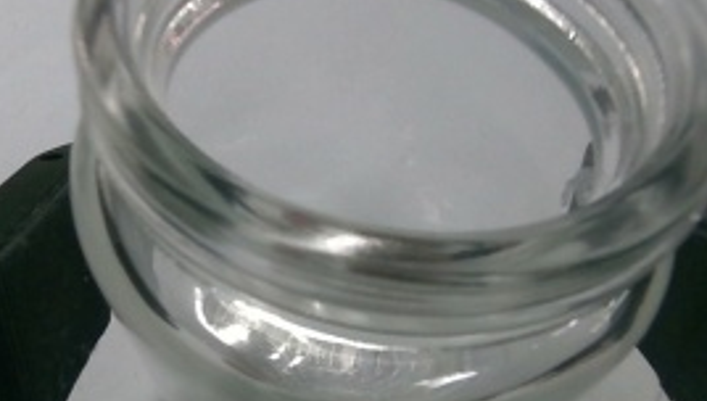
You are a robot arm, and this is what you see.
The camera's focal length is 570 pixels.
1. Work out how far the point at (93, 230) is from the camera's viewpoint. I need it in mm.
79 millimetres
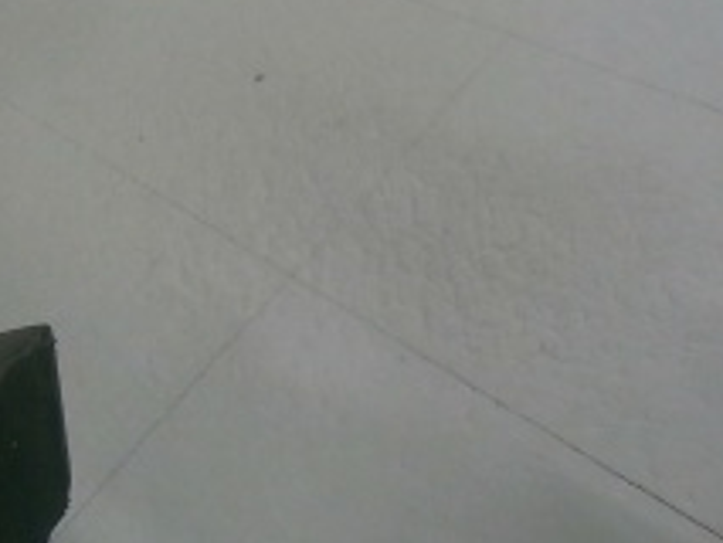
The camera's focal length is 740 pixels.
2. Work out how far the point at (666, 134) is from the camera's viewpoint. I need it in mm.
179 millimetres
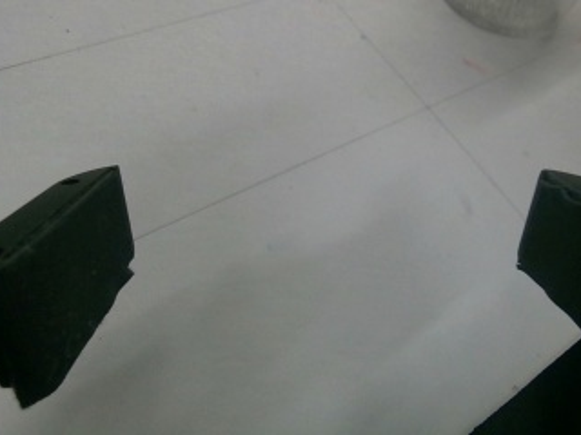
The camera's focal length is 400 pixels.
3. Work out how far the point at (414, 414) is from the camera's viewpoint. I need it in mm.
119 millimetres
